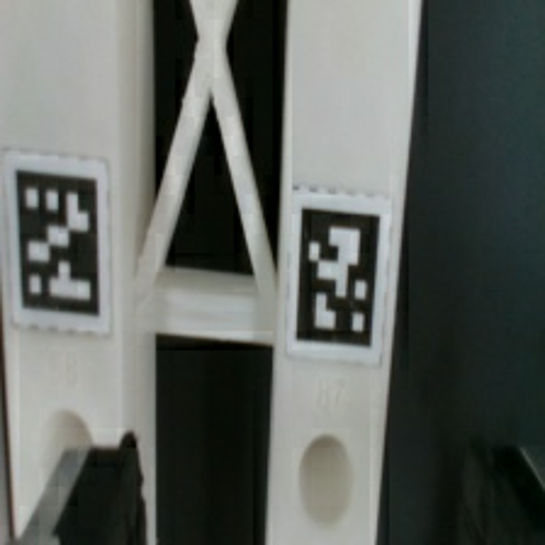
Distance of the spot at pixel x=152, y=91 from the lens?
About 4.6 inches.
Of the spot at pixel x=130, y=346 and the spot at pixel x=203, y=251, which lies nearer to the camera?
Should be the spot at pixel x=130, y=346.
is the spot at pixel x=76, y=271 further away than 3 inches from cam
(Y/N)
Y
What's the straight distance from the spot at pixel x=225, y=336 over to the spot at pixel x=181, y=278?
The distance is about 0.6 inches.
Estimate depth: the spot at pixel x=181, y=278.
I'd say 4.4 inches.
